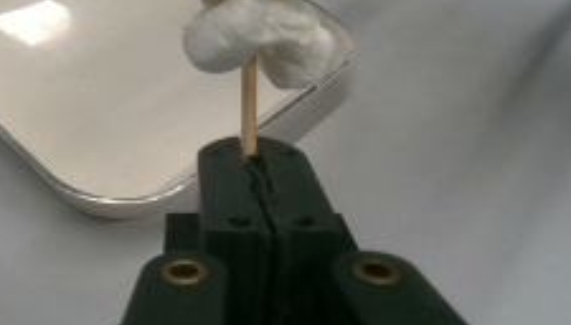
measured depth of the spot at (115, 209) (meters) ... 0.160
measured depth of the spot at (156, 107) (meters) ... 0.208
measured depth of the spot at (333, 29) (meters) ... 0.248
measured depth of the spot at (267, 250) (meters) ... 0.081
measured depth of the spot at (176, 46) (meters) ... 0.235
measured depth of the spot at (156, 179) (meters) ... 0.185
